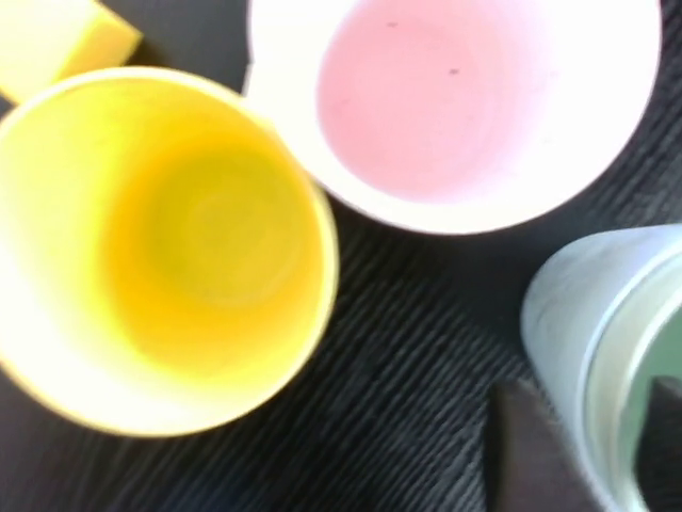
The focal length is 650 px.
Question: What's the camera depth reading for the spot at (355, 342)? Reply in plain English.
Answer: I'd say 235 mm.

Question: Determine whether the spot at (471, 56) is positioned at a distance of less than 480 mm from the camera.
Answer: Yes.

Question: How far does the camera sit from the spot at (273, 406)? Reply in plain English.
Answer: Its depth is about 238 mm.

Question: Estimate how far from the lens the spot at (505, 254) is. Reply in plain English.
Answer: It's roughly 232 mm from the lens.

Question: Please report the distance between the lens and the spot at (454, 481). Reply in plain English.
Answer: I'd say 237 mm.

